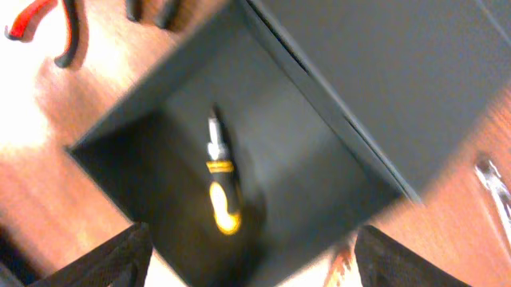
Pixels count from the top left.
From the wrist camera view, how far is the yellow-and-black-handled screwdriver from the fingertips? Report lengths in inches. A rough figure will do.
About 6 inches
